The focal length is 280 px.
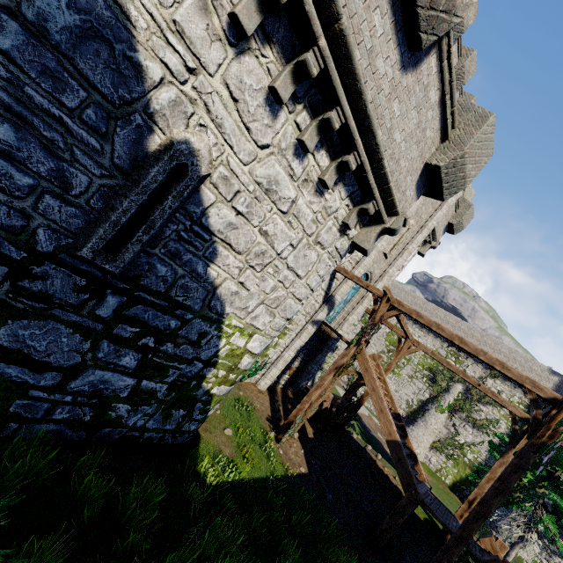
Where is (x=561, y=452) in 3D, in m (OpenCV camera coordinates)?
(12.47, 7.62, 12.53)

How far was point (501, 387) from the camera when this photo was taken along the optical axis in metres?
30.8

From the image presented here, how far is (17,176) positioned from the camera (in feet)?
10.9

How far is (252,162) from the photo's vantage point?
4.96 m

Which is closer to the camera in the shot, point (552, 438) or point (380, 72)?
point (380, 72)

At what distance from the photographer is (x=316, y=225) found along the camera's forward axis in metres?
6.64

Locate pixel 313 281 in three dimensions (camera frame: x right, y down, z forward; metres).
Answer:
(0.86, -0.01, 7.57)

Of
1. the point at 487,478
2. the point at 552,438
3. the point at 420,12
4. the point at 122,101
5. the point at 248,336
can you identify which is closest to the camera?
the point at 122,101

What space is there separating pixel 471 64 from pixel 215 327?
74.0 ft

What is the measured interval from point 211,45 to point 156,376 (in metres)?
5.90

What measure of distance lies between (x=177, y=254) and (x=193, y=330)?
1.81m

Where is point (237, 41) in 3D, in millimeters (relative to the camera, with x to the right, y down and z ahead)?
(-617, -3396, 3988)

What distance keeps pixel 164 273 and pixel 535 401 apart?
36.6 ft

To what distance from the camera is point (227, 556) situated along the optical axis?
575 centimetres

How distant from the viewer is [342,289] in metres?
15.3

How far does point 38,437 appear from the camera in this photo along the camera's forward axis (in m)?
5.04

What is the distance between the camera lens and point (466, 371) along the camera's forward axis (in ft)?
108

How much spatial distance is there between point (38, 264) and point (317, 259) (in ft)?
17.8

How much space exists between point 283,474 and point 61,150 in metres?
11.0

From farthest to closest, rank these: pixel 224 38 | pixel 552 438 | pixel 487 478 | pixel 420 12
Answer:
pixel 487 478 > pixel 552 438 > pixel 420 12 > pixel 224 38

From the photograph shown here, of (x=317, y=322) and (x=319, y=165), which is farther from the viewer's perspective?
(x=317, y=322)

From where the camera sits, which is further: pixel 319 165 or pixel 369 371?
pixel 369 371

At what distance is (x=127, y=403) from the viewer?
585 centimetres
